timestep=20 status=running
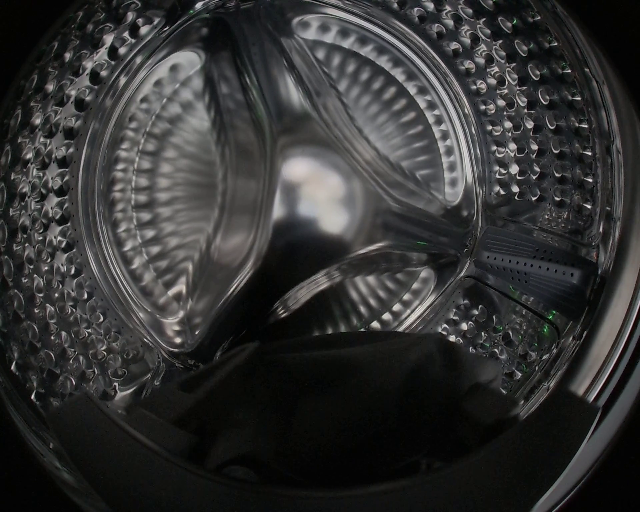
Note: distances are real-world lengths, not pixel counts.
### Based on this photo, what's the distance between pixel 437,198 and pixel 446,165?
5.5 cm

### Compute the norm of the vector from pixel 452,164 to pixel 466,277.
17.3 cm

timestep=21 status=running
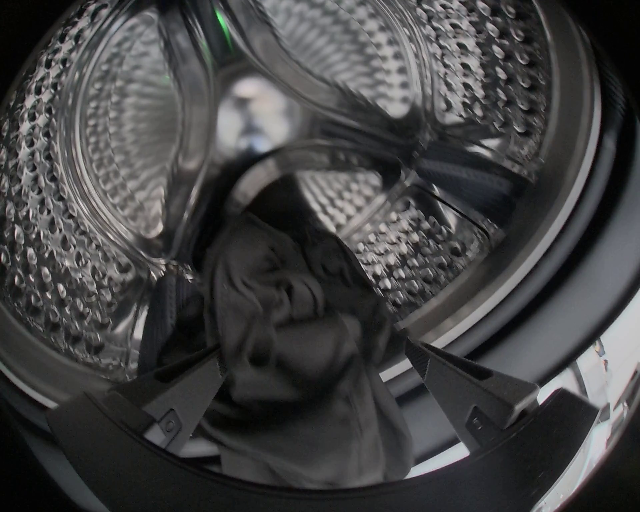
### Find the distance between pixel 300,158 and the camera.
18.1 cm

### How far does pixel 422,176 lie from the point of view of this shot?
23.5 cm

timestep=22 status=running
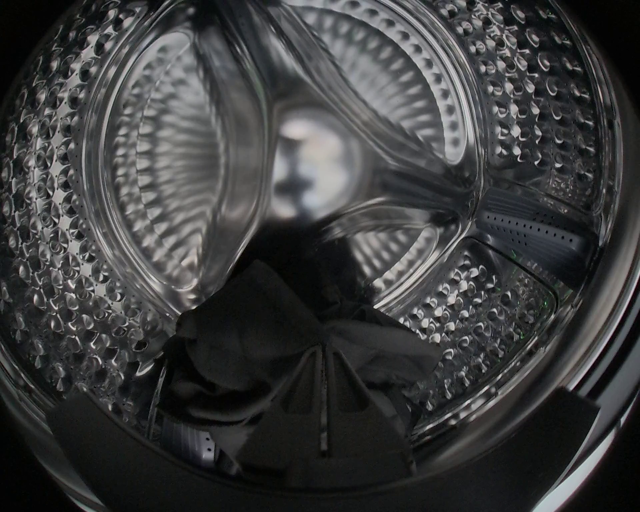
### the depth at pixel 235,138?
10.5 cm

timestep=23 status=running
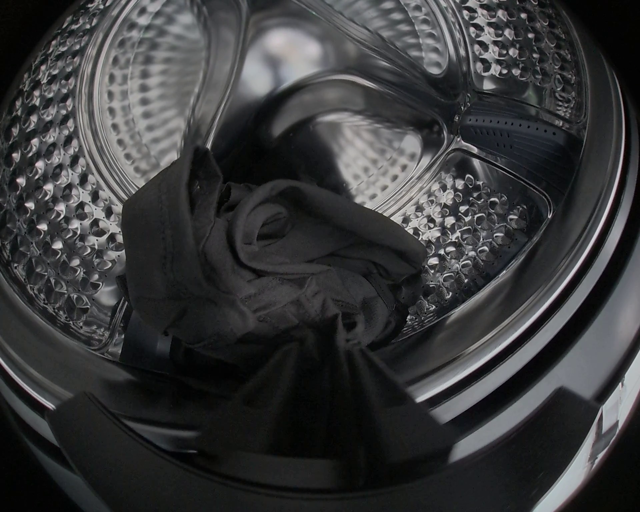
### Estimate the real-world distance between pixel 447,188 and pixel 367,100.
16.6 cm

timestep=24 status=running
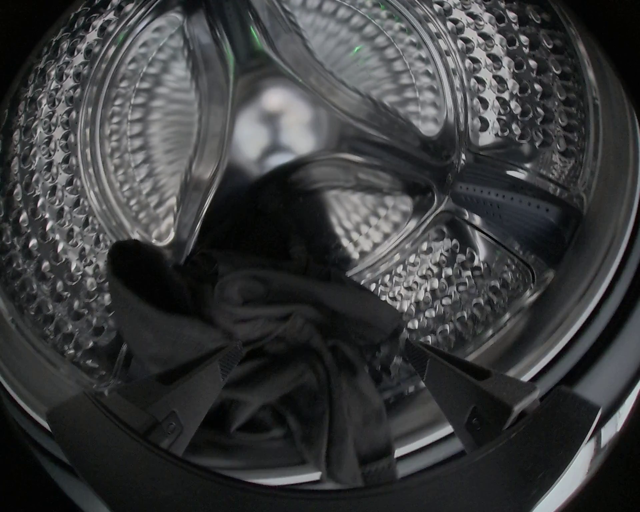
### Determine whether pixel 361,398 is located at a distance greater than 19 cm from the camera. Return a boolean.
False

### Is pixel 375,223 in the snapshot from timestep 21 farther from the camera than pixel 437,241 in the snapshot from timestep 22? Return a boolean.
True

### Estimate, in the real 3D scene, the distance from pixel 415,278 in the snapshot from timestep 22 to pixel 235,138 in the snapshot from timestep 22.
30.5 cm

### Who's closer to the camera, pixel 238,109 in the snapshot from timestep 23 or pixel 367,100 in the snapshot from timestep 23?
Pixel 238,109 in the snapshot from timestep 23

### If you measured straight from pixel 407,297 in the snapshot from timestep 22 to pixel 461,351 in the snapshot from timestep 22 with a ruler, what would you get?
12.1 cm

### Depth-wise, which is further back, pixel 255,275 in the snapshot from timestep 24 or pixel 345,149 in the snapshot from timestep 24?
Pixel 345,149 in the snapshot from timestep 24

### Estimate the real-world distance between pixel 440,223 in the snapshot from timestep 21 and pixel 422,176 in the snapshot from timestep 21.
8.1 cm

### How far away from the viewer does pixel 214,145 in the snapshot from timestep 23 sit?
13.4 cm

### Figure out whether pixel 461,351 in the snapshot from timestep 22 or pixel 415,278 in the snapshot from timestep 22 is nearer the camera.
Pixel 461,351 in the snapshot from timestep 22

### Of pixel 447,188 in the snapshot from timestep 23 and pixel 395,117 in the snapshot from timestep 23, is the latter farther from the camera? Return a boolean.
False

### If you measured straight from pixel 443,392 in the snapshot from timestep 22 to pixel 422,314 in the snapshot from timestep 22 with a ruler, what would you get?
12.3 cm

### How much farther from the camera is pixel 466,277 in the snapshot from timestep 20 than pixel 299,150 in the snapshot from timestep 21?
5.3 cm

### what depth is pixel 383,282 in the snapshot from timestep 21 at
26.9 cm

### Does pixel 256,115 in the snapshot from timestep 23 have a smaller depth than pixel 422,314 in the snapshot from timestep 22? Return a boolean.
True

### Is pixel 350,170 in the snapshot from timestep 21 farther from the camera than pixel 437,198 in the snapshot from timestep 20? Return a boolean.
True

